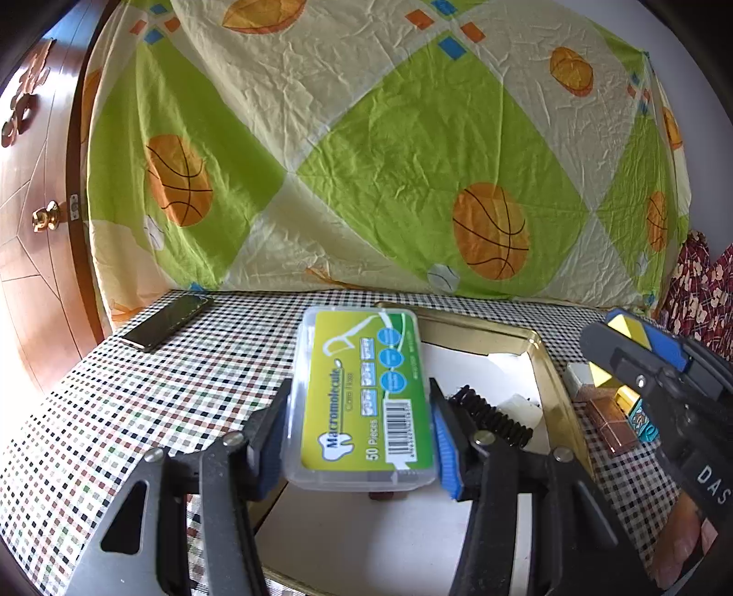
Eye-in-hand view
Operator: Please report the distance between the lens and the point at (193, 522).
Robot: It's about 0.118 metres away.
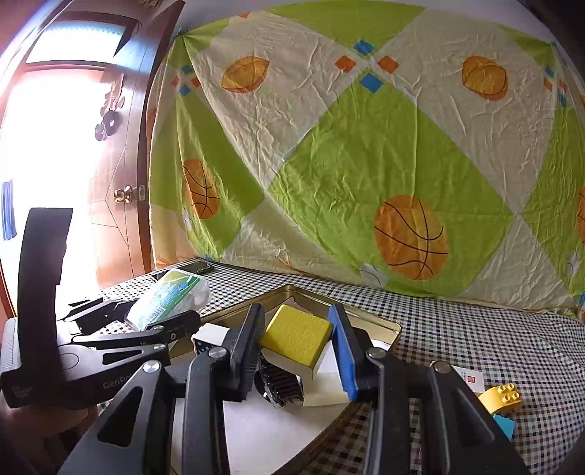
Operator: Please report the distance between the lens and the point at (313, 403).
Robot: It's about 0.180 metres away.
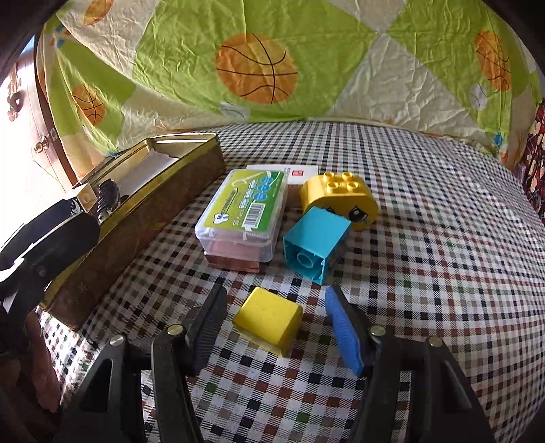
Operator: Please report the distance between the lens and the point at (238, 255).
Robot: It's about 0.135 metres away.
